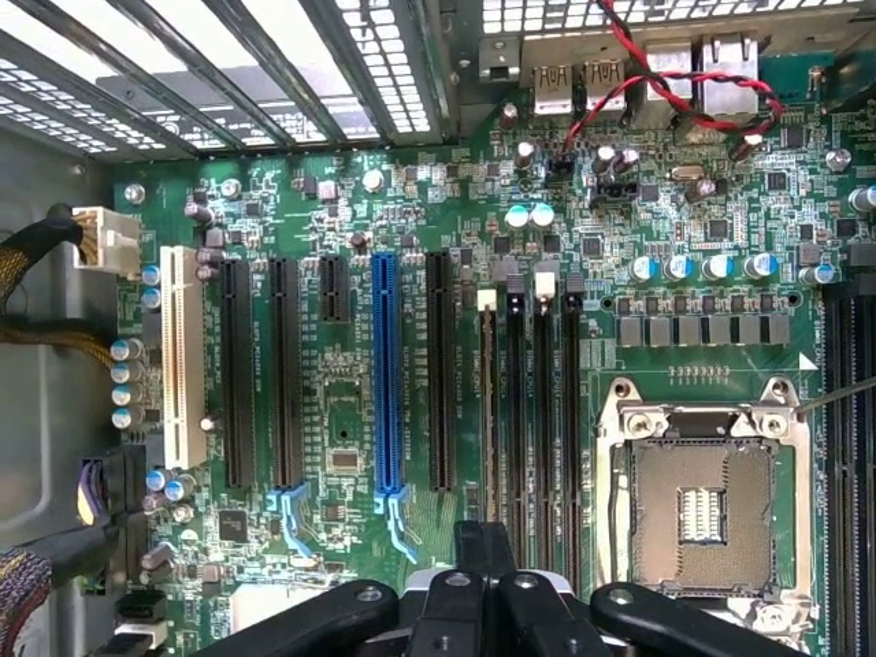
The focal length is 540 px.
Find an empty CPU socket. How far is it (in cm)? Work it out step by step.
Location: (697, 515)
Endpoints: (702, 440), (702, 594)
Span in the image = 594 - 440 = 154 px
Real span ≈ 5.8 cm
Depth = focal length × real span / span in the image = 540 × 5.8 / 154 = 20.3 cm
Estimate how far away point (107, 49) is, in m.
0.136
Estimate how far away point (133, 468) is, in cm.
21.3
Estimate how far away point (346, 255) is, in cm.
21.4
